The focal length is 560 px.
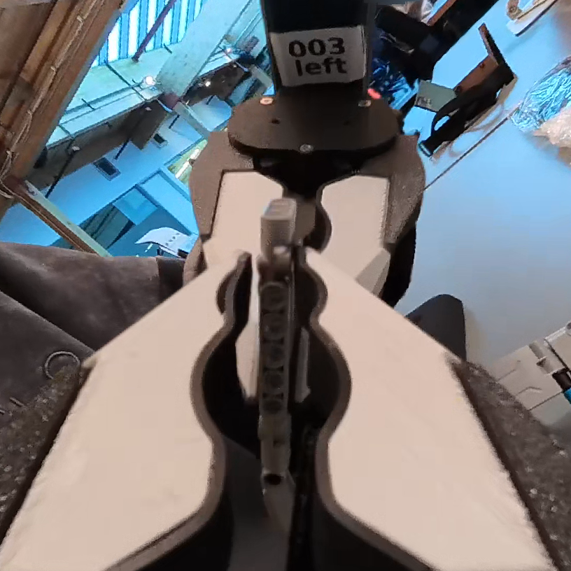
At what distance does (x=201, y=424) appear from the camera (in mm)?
82

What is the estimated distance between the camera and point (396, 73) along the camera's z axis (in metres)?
3.272

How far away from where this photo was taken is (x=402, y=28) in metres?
3.096

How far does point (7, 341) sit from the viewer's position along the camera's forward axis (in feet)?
1.119

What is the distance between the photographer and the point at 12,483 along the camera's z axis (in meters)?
0.072

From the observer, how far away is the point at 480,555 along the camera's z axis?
2.54 inches
